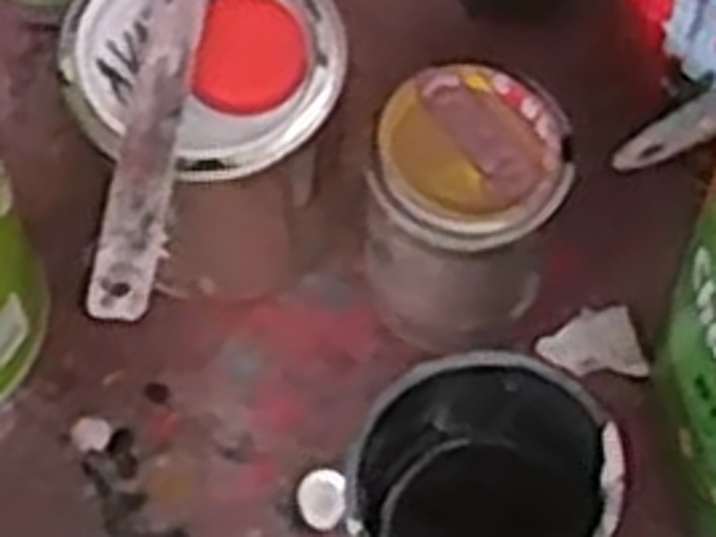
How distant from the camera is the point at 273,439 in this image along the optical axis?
28.90 inches

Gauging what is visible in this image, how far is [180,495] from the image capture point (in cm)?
72.7

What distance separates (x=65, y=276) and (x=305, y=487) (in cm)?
14.0

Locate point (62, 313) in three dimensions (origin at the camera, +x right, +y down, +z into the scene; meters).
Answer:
(-0.116, 0.018, 0.753)

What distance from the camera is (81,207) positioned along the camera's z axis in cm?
78.5

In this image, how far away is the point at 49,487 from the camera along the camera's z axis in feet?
2.394

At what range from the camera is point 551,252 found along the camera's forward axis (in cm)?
77.3

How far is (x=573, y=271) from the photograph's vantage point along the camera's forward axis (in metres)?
0.772

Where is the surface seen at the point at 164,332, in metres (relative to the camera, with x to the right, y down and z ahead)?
(-0.077, 0.026, 0.756)

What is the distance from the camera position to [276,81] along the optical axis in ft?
2.260

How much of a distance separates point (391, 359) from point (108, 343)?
0.369ft

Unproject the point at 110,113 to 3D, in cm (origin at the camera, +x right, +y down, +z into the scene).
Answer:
(-8.7, -5.5, 66.9)

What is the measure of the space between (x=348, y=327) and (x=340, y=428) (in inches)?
1.69

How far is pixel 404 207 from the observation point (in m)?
0.669

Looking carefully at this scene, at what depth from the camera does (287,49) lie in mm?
691

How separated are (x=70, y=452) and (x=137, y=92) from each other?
151 mm
